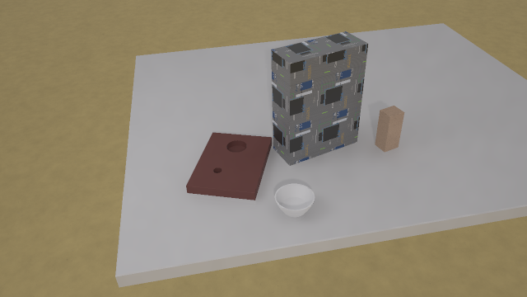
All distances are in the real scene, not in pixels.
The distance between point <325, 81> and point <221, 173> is 10.2in.
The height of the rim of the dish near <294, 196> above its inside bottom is 0.9in.
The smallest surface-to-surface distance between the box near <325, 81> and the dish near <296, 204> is 3.4in.
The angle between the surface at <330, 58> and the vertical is 0°.
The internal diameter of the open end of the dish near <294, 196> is 2.6in.
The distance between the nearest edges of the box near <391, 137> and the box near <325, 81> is 1.5in.
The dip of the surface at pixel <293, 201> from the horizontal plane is 1°.
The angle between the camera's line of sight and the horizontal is 36°.
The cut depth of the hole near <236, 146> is 0.5in.
